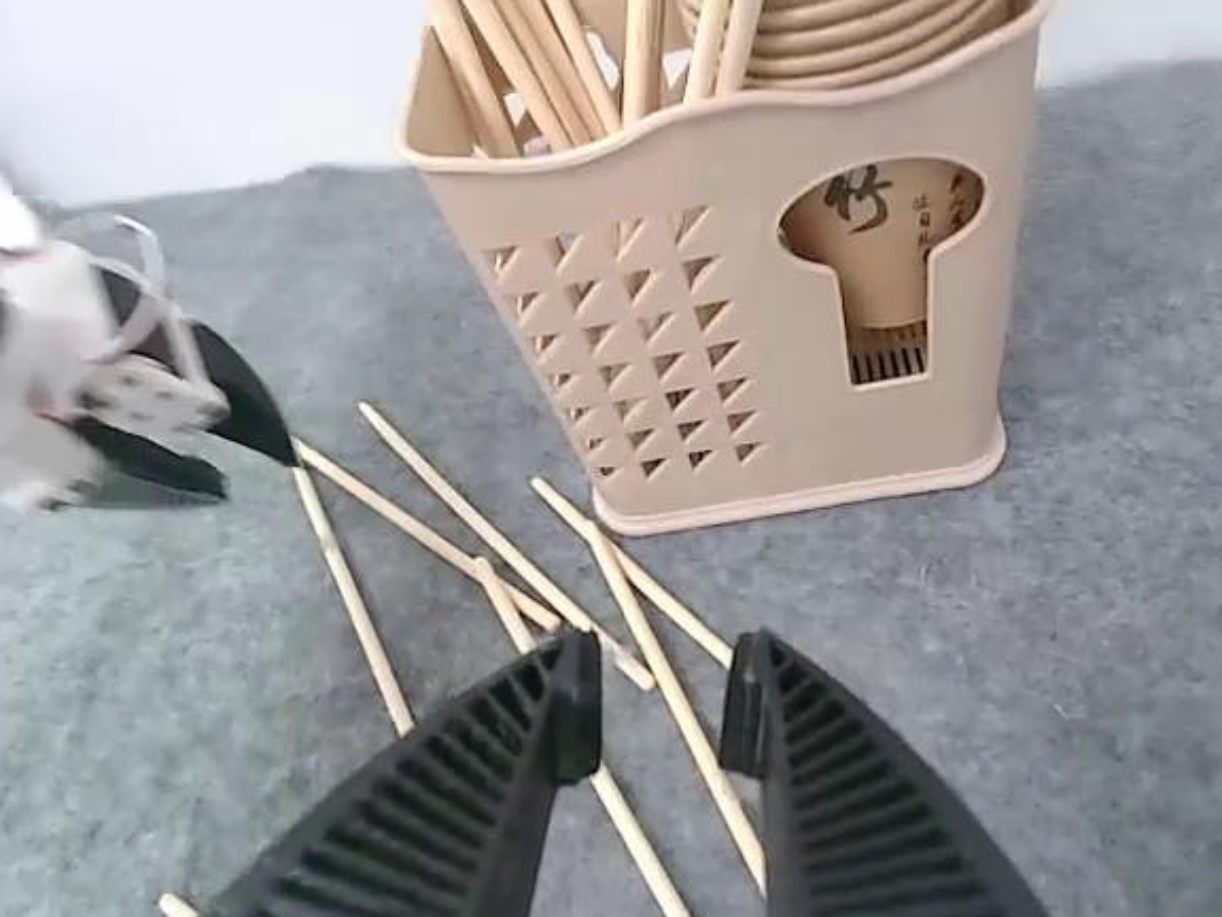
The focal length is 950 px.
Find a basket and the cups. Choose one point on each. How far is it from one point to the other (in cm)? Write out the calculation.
Basket: at (679, 351), depth: about 26.4 cm
Cups: at (894, 28), depth: about 19.3 cm
Offset across the image: about 6.9 cm
Depth offset = 26.4 - 19.3 = 7.1 cm
Distance = sqrt(offset across the image^2 + depth offset^2) = sqrt(6.9^2 + 7.1^2) = 9.9 cm
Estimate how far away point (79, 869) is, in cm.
31.1
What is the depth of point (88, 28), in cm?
45.7
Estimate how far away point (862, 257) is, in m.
0.245
